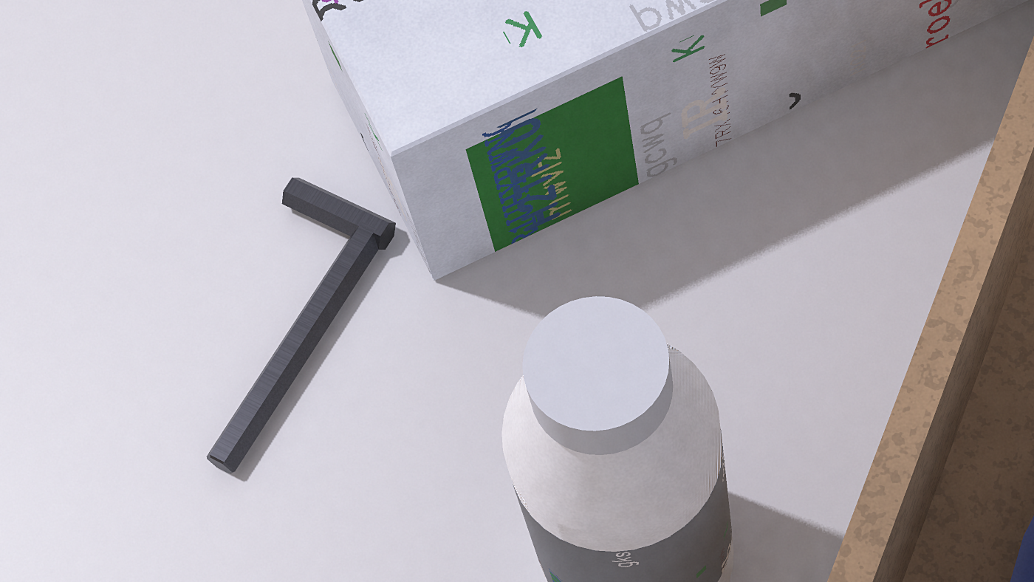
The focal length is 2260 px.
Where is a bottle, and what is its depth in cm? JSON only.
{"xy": [617, 451], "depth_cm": 46.3}
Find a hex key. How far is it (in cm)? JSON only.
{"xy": [312, 316], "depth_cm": 59.4}
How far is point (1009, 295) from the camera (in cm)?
57.8
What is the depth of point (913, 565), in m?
0.55
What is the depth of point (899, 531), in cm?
49.9
